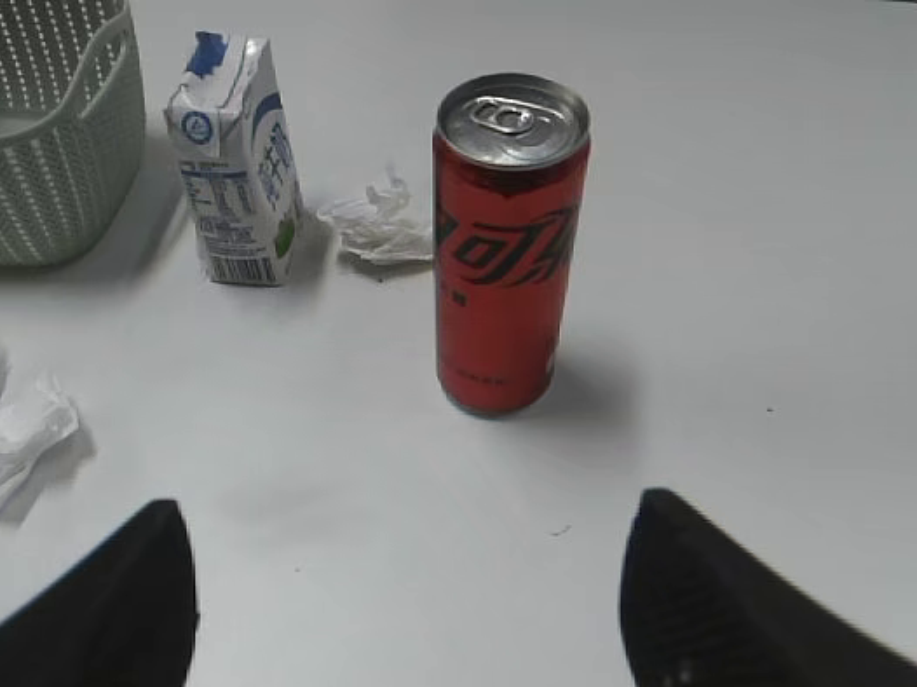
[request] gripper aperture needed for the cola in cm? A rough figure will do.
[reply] Roughly 5 centimeters.
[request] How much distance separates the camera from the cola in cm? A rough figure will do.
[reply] About 31 centimeters.
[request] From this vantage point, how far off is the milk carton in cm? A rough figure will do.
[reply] It's 39 centimeters away.
